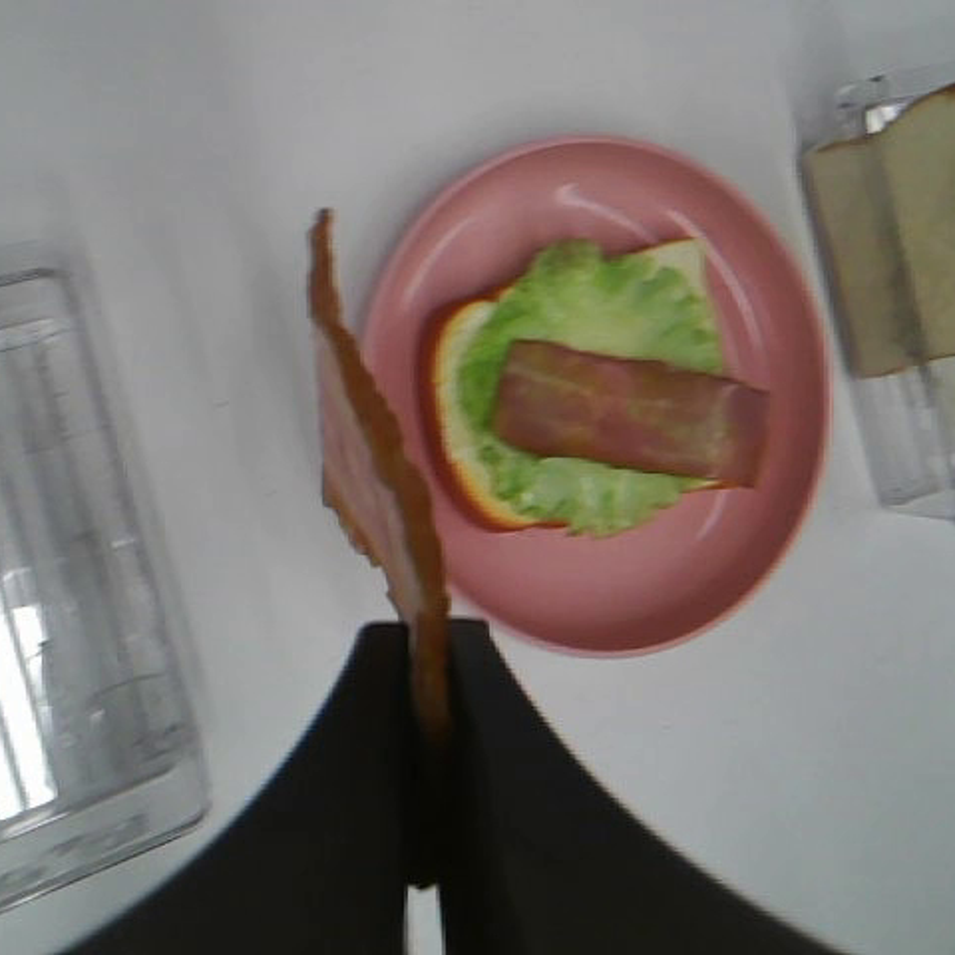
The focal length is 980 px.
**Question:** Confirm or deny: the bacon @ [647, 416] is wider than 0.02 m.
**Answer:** Yes

